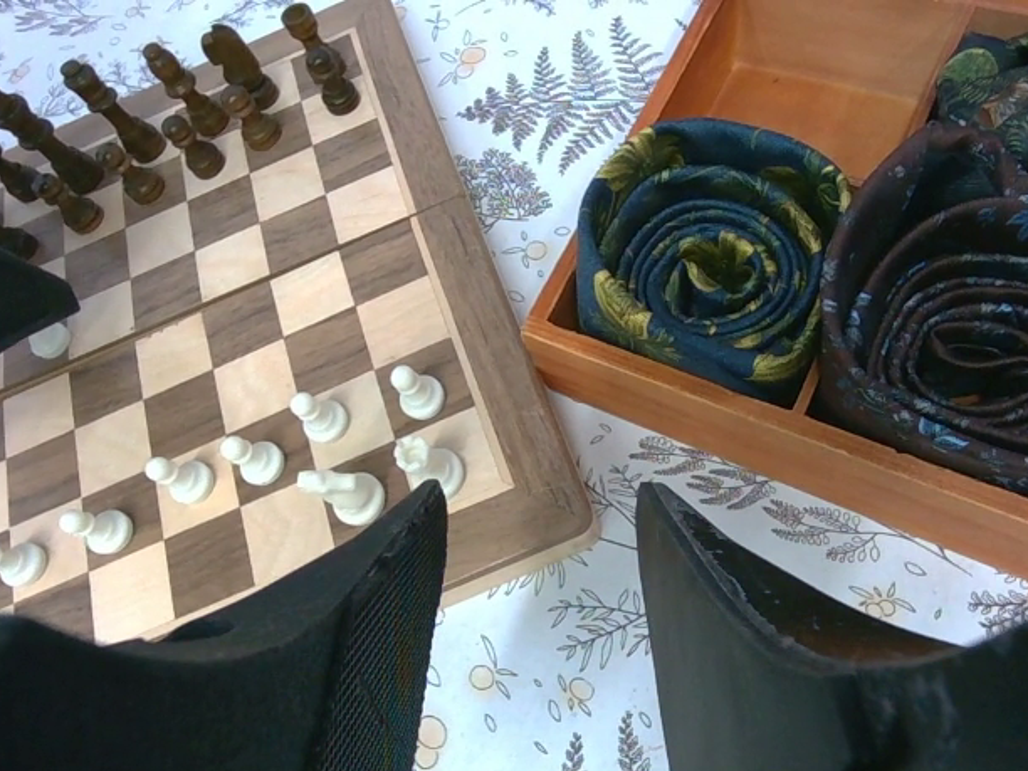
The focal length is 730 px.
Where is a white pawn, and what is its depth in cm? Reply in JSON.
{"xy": [190, 477], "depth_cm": 25.7}
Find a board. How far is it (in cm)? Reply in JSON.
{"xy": [299, 276], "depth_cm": 29.0}
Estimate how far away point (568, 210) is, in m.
0.307
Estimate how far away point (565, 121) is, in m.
0.326
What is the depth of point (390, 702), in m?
0.097
